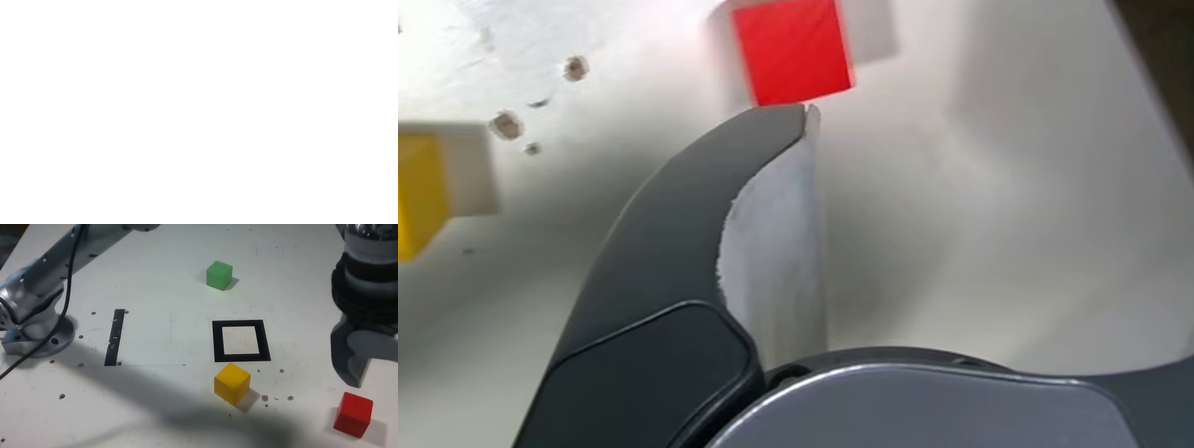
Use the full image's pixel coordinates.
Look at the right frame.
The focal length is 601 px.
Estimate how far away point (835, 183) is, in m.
0.294
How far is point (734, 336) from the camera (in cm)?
7.0
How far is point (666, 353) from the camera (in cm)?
6.9
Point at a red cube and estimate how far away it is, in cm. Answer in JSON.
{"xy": [791, 45], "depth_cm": 22.9}
